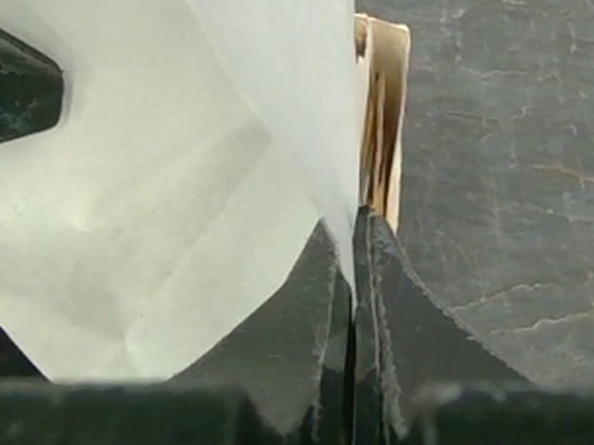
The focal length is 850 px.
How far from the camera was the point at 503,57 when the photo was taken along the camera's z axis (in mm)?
531

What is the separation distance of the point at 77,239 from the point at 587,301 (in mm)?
372

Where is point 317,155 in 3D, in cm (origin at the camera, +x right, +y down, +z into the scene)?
(0.3, -1.1, 13.1)

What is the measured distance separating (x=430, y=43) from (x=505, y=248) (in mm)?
146

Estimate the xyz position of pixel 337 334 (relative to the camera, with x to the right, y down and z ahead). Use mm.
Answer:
(5, 12, 94)

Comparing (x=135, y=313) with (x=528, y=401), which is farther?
(x=135, y=313)

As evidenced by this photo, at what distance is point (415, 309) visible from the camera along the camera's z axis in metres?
0.10

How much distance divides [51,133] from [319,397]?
0.307 feet

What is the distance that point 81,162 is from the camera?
152 mm

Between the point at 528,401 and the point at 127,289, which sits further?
the point at 127,289

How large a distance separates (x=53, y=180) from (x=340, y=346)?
8.3 centimetres

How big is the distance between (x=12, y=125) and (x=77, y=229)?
2.4 centimetres

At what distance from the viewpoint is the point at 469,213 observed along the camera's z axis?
49.0 cm

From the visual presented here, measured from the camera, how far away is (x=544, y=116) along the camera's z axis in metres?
0.52

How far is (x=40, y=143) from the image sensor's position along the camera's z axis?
153 millimetres

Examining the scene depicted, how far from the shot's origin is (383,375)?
0.264ft

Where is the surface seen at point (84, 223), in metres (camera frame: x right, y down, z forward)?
(-0.038, 0.000, 0.158)

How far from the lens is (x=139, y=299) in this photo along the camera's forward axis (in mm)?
162

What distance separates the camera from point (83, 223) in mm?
158

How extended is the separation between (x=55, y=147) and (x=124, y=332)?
0.04 metres
